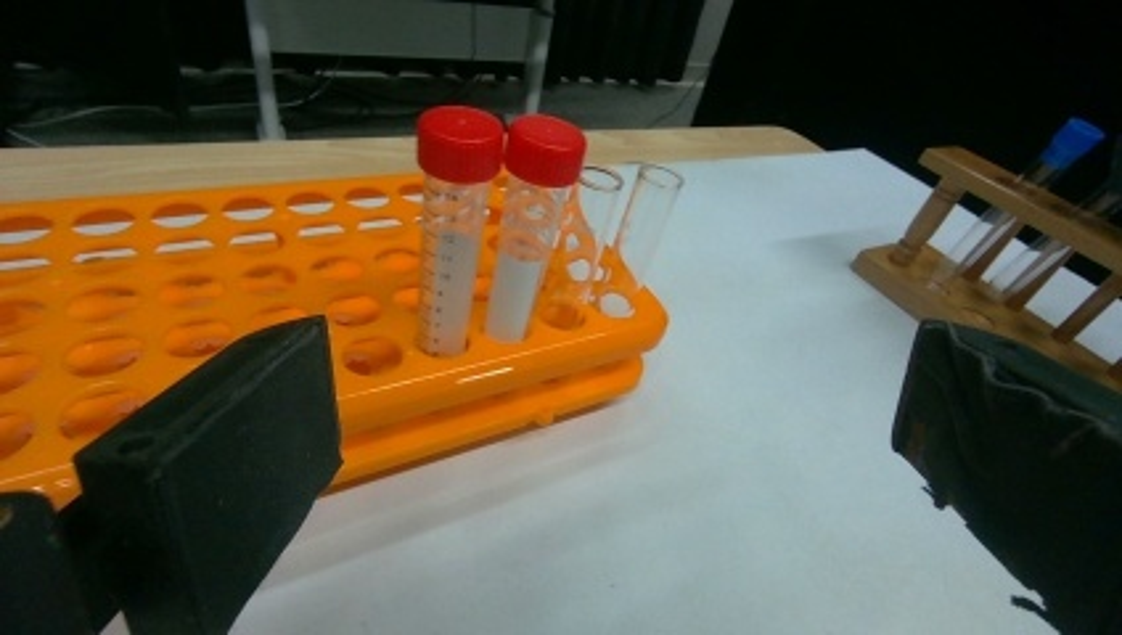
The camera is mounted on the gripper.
Sliding the blue cap at (1078, 138) over to the orange rack at (146, 276) would move it in the image in this vertical direction: down.
Vertical direction in the photo, the long wooden tube rack at (898, 265) to the blue cap at (1078, 138): up.
If the robot picked up the long wooden tube rack at (898, 265), it would carry it to the orange rack at (146, 276) by moving it to the left in the frame.
To place the red cap at (456, 128) at the orange rack at (146, 276), the robot would have to move it horizontally to the left in the image.
To reach the orange rack at (146, 276), the blue cap at (1078, 138) would have to move horizontally in the image, toward the left.
The red cap at (456, 128) is the target; the vertical direction the long wooden tube rack at (898, 265) needs to travel in the image is up.
